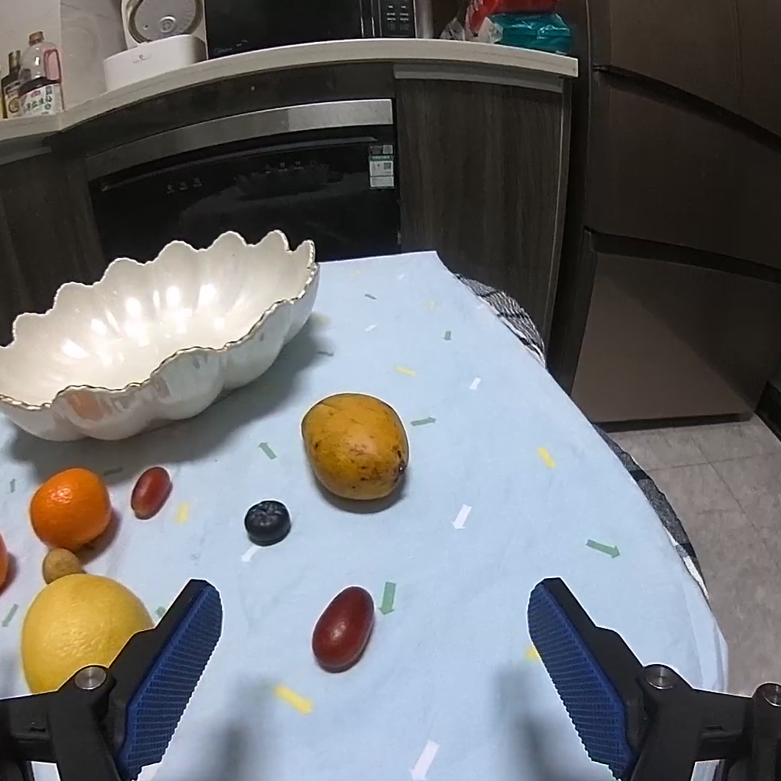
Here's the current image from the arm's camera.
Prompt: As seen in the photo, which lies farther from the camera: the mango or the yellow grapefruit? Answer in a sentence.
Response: Of the pair the mango and the yellow grapefruit, the one farther out is the mango.

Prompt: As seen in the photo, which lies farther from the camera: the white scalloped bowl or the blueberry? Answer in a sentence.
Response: Of the pair the white scalloped bowl and the blueberry, the one farther out is the white scalloped bowl.

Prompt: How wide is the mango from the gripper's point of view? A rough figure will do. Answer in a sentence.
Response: Edge to edge, the mango spans 0.05 m.

